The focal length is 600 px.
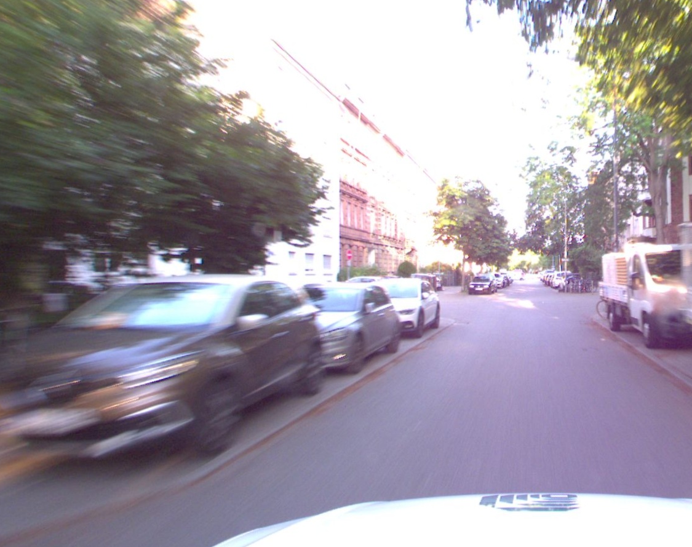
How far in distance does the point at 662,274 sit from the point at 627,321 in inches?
106

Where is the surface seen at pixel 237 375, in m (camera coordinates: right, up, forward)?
(-0.92, -0.95, 6.19)

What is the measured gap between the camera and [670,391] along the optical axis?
6.93 meters

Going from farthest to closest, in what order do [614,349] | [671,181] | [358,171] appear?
[358,171] > [671,181] > [614,349]

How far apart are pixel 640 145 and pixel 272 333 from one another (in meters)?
40.7

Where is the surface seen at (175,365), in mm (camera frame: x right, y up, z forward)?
(-1288, -748, 5533)

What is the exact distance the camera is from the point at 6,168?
10.7m

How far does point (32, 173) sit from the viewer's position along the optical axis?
401 inches

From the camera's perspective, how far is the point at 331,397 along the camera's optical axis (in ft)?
26.4

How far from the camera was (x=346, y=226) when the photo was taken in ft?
164

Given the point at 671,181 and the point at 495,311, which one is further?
the point at 671,181

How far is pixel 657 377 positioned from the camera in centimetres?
783

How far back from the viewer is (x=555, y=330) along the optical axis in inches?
607

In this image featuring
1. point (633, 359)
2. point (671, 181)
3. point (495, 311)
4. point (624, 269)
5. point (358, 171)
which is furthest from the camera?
point (358, 171)

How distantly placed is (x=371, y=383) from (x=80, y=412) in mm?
4517

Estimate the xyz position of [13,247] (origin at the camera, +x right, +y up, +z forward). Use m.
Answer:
(-5.12, 0.43, 11.82)

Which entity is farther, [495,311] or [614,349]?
[495,311]

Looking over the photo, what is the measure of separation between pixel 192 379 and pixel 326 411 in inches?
86.2

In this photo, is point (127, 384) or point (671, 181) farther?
point (671, 181)

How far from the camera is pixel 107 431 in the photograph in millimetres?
5374

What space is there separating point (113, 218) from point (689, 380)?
10749mm

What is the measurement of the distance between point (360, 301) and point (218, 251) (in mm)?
8122

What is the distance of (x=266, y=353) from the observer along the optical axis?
22.2 feet
